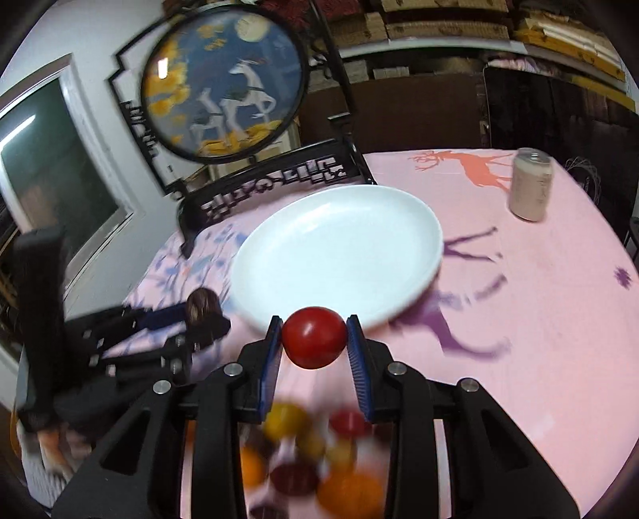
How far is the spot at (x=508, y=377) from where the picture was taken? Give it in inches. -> About 5.5 in.
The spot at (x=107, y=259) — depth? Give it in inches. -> I'd say 36.4 in.
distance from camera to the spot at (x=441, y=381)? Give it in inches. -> That's 6.5 in.
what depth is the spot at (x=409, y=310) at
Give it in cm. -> The depth is 22.4 cm.
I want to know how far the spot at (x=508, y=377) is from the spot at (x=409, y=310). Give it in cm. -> About 11.9 cm apart.
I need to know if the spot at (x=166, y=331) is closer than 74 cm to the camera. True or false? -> true
